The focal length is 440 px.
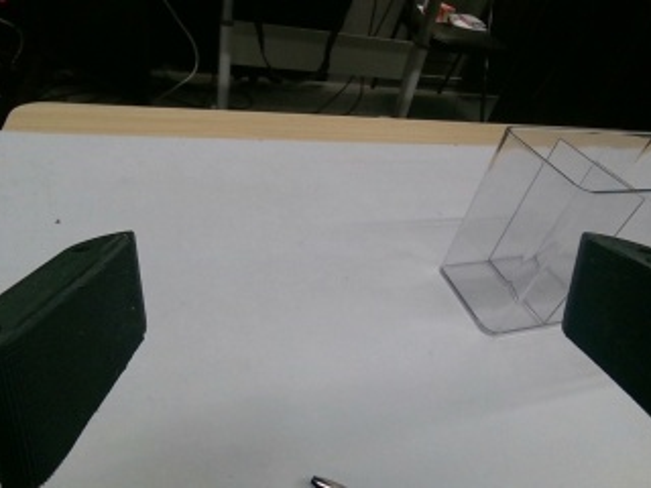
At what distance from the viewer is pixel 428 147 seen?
43.1 cm

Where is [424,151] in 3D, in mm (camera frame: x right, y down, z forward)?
(95, -89, 424)

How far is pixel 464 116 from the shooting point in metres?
2.20

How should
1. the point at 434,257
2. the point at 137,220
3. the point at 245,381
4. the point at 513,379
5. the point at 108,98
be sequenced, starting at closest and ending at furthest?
the point at 245,381, the point at 513,379, the point at 137,220, the point at 434,257, the point at 108,98

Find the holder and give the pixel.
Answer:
(566, 234)

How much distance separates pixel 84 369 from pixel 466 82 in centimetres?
259.4

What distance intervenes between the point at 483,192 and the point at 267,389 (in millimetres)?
160

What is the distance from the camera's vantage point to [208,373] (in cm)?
20.3

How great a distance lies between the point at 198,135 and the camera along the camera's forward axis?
1.319ft

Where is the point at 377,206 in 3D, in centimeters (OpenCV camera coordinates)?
(3.9, -2.9, 33.6)

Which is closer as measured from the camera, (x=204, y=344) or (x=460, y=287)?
(x=204, y=344)

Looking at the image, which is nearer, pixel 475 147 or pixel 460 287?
pixel 460 287

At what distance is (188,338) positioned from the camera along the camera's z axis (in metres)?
0.21

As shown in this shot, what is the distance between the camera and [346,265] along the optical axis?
27.9 cm

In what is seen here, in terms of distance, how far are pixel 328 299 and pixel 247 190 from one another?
11.4 centimetres

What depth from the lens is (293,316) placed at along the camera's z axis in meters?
0.24

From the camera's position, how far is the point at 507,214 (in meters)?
0.25

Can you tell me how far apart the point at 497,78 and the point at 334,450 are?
2.26m
